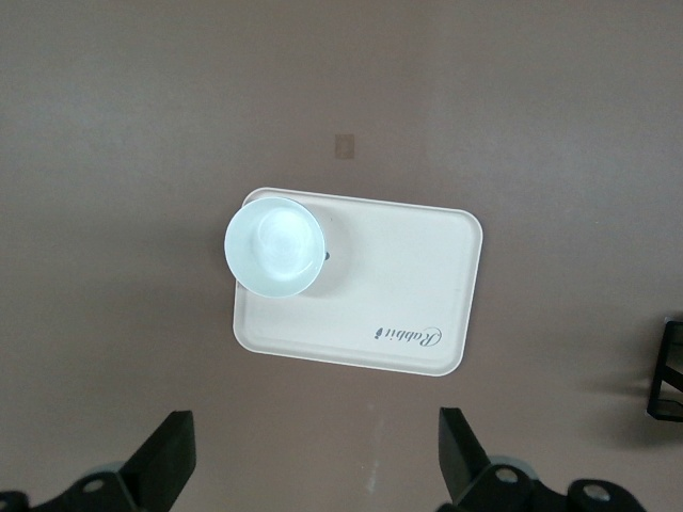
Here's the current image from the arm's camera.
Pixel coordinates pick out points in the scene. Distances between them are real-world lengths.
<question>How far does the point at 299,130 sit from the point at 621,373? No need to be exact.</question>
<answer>Approx. 53 centimetres</answer>
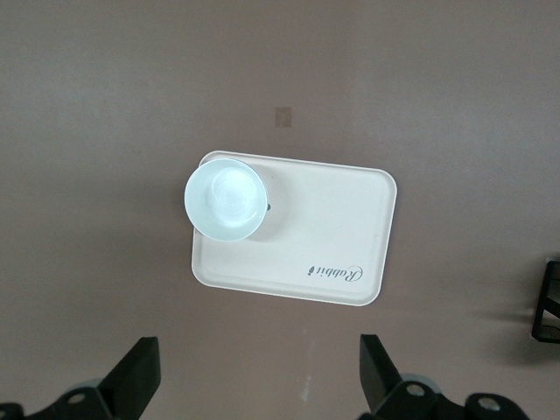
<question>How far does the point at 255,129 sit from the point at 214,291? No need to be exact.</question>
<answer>Approx. 27 centimetres</answer>
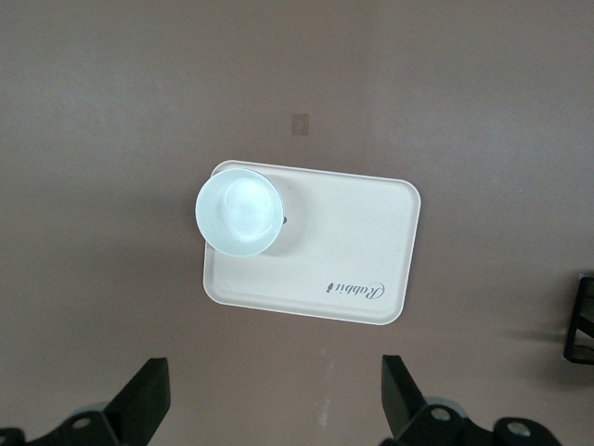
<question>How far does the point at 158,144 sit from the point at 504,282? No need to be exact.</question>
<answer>Approx. 55 centimetres</answer>
